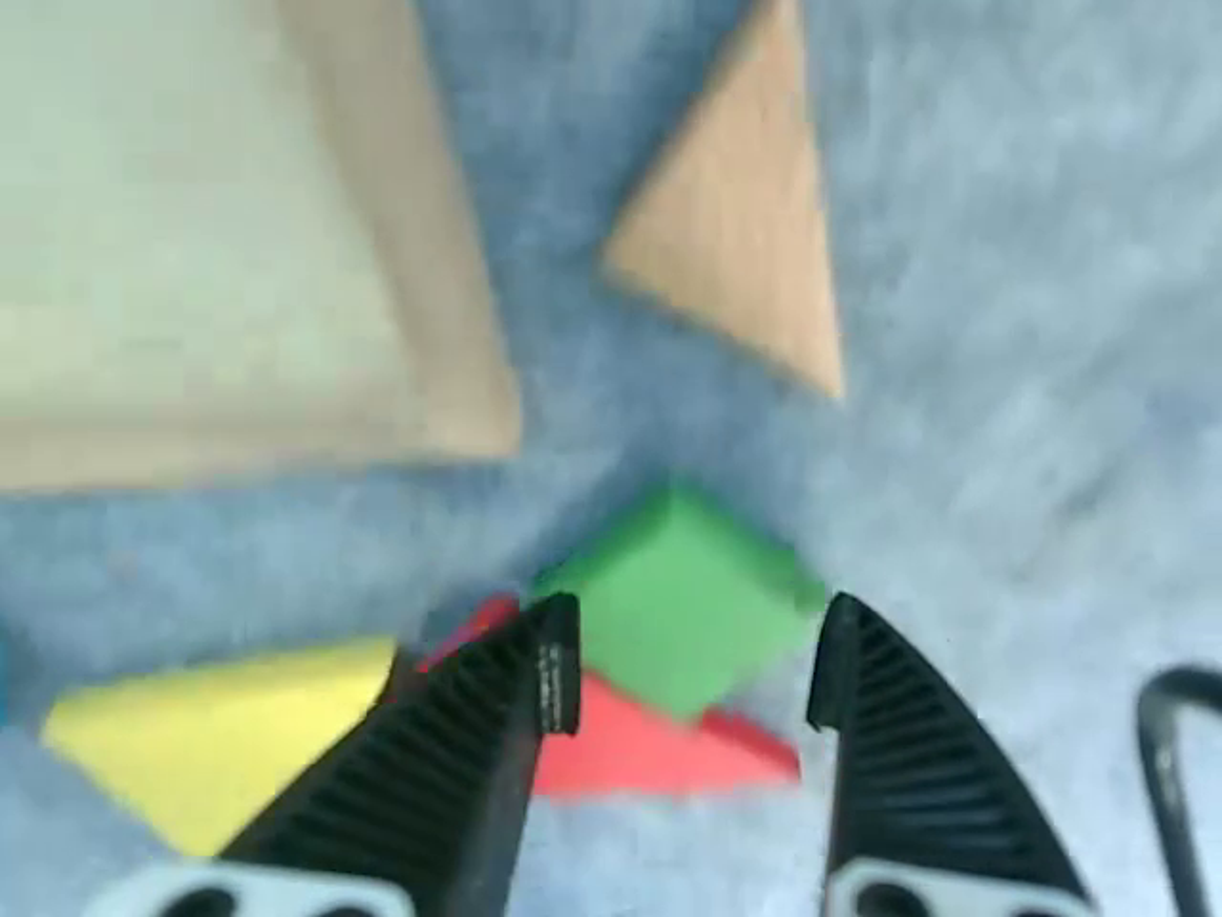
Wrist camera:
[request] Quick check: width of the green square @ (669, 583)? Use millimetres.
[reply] roughly 36 millimetres
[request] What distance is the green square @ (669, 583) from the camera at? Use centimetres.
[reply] roughly 12.6 centimetres
